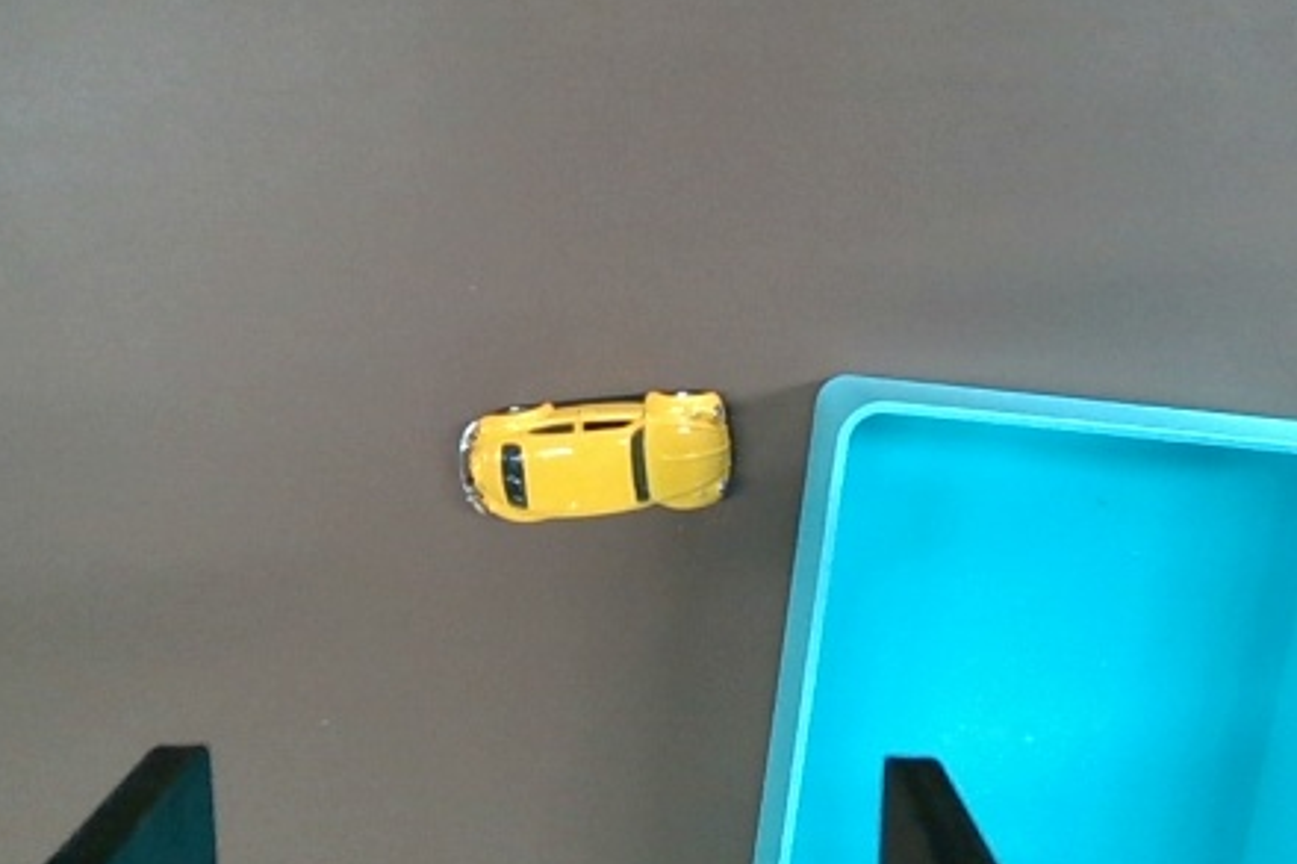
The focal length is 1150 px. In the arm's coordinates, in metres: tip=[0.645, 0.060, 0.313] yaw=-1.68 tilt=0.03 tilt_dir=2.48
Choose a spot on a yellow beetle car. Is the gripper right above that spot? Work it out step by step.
Yellow beetle car: at (596, 455)
Going straight down, the gripper lands at: (610, 405)
Gap right in the image ≈ -0.005 m
Gap up in the image ≈ -0.017 m
Image right, in the arm's axes = (cos(yaw), sin(yaw)) = (cos(-1.68), sin(-1.68)) = (-0.109, -0.994)
Image up, in the arm's axes = (-sin(yaw), cos(yaw)) = (0.994, -0.109)
Move = gap right × image right + gap up × image up = -0.005 × (-0.109, -0.994) + (-0.017) × (0.994, -0.109) = (-0.016, 0.007) m
Target = tip + move = (0.645, 0.060) + (-0.016, 0.007) = (0.629, 0.067) m
Length of the move = √((-0.016)² + 0.007²) = 0.017 m
Lined up (within 0.02 m)? 0.017 < 0.02, so yes
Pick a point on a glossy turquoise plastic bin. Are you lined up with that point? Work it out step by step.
Glossy turquoise plastic bin: at (1198, 647)
Going straight down, the gripper lands at: (610, 405)
Gap right in the image ≈ 0.253 m
Gap up in the image ≈ -0.112 m
Image right, in the arm's axes = (cos(yaw), sin(yaw)) = (cos(-1.68), sin(-1.68)) = (-0.109, -0.994)
Image up, in the arm's axes = (-sin(yaw), cos(yaw)) = (0.994, -0.109)
Move = gap right × image right + gap up × image up = 0.253 × (-0.109, -0.994) + (-0.112) × (0.994, -0.109) = (-0.139, -0.239) m
Target = tip + move = (0.645, 0.060) + (-0.139, -0.239) = (0.506, -0.179) m
Length of the move = √((-0.139)² + (-0.239)²) = 0.276 m
Lined up (within 0.02 m)? 0.276 ≥ 0.02, so no
